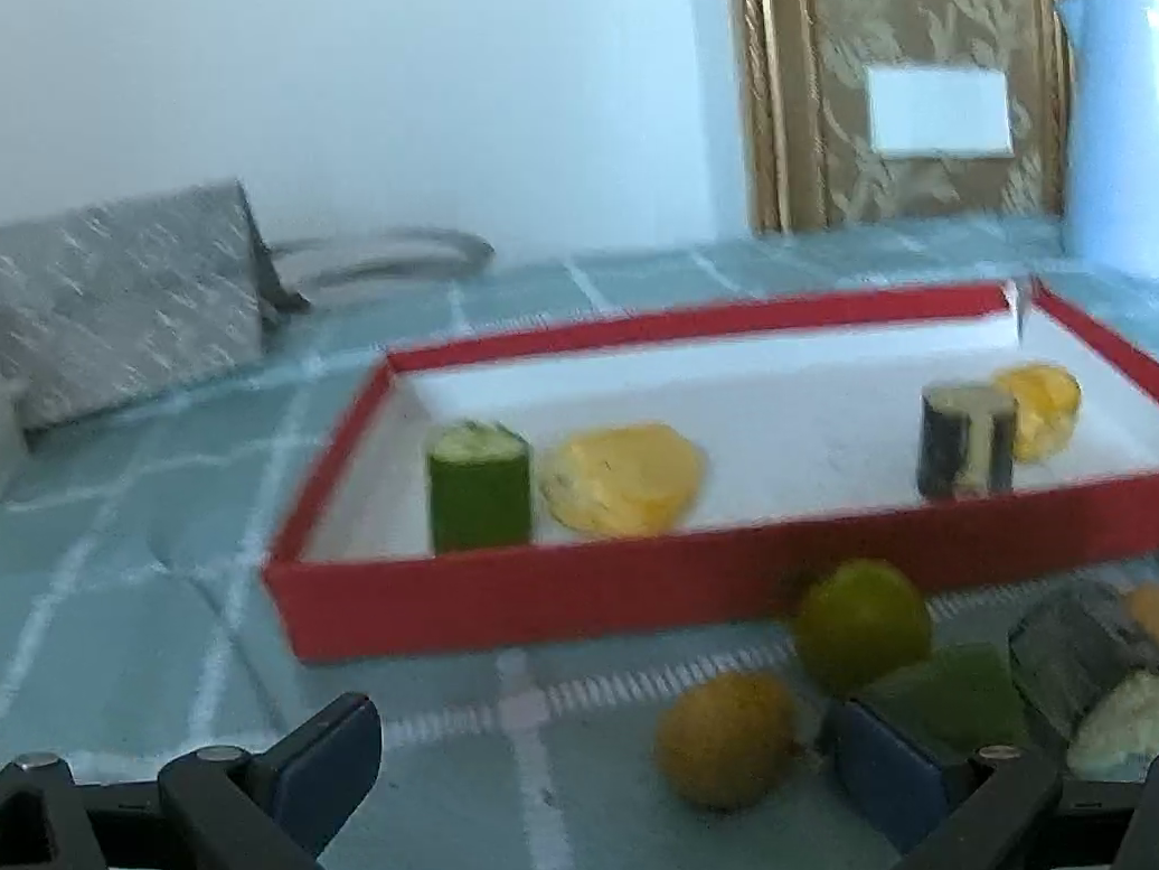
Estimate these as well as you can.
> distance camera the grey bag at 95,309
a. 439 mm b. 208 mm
a
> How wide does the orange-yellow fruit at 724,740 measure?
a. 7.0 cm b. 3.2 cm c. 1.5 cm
b
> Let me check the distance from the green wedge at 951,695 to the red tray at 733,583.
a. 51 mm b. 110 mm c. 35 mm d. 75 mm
d
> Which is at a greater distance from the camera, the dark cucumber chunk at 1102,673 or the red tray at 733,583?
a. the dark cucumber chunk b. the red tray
b
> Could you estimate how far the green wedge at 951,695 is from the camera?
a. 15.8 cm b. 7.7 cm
a
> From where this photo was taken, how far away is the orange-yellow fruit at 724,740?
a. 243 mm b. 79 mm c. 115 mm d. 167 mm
d
